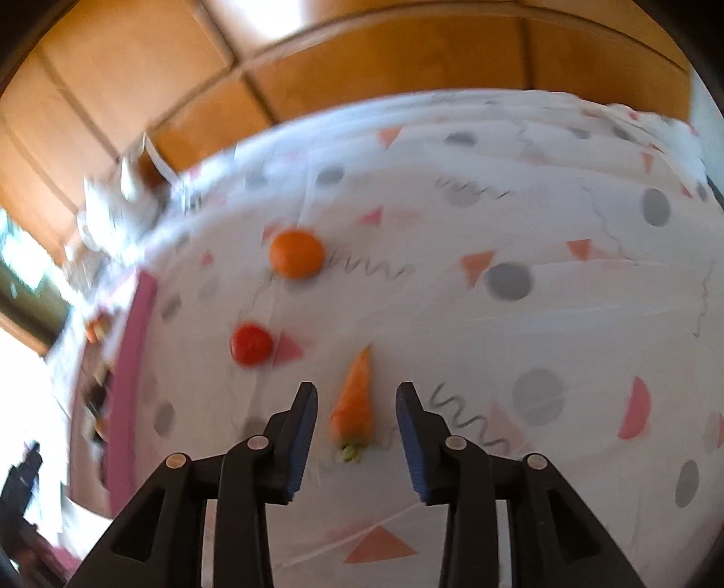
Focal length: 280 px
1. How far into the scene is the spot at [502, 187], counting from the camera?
18.9 centimetres
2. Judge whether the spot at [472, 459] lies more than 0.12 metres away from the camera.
No
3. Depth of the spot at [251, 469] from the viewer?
6.5 centimetres
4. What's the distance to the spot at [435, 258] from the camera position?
17.6 centimetres
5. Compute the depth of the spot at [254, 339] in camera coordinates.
16.6 centimetres
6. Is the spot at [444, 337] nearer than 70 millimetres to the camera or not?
No
